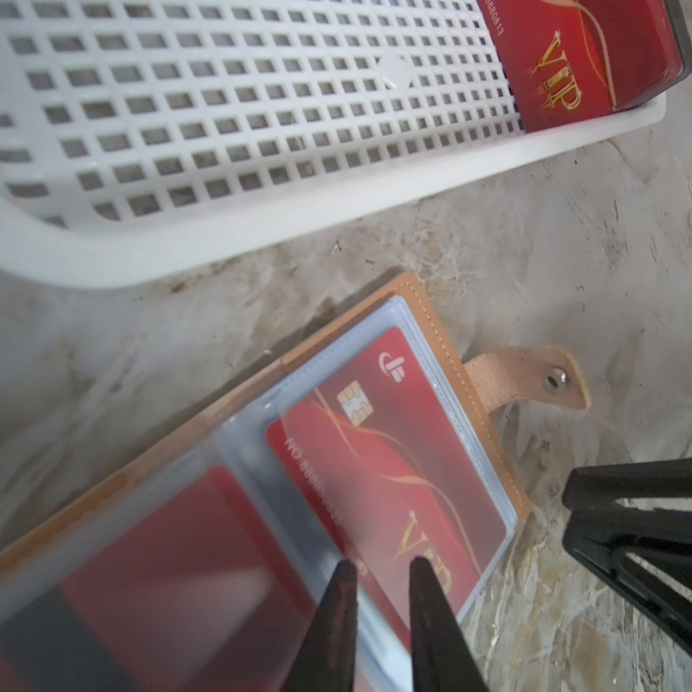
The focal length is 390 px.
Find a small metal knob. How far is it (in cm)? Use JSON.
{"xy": [557, 380], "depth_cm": 12.6}
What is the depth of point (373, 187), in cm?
8.8
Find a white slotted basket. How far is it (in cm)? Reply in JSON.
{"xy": [107, 142], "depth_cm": 9.3}
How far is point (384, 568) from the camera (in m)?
0.113
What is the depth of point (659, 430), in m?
0.238
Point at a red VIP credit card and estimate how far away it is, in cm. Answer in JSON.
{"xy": [364, 443], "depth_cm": 11.4}
